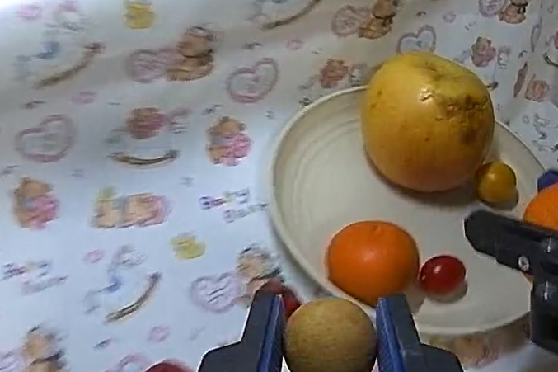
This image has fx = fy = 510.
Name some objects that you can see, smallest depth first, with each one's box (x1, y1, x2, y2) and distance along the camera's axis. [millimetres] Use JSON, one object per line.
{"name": "red cherry tomato", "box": [419, 255, 467, 297], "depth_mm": 270}
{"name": "yellow grapefruit", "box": [361, 53, 495, 193], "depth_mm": 286}
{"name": "cream plate", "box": [270, 87, 542, 336], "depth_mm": 326}

